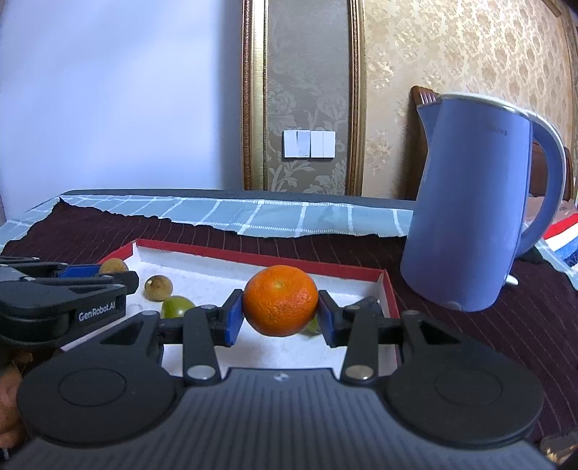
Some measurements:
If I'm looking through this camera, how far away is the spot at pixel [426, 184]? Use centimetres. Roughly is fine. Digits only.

27

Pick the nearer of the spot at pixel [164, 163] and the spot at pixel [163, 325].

spot at pixel [163, 325]

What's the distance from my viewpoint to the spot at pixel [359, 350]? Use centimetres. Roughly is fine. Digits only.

7

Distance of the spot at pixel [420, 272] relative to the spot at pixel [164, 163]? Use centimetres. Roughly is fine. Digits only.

89

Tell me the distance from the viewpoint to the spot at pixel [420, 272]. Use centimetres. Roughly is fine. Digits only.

28

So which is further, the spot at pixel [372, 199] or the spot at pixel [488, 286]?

spot at pixel [372, 199]

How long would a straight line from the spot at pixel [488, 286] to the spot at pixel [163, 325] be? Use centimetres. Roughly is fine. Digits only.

31

